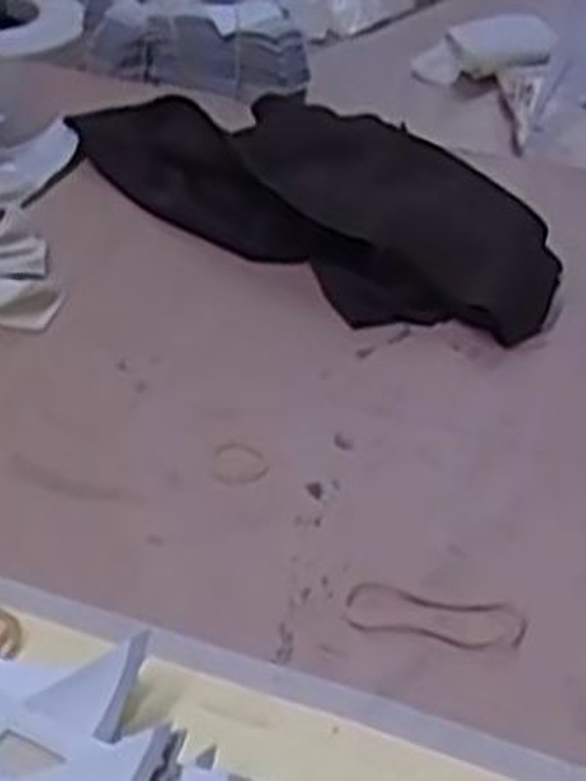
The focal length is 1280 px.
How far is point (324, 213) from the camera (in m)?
0.60
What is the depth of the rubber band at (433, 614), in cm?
42.8
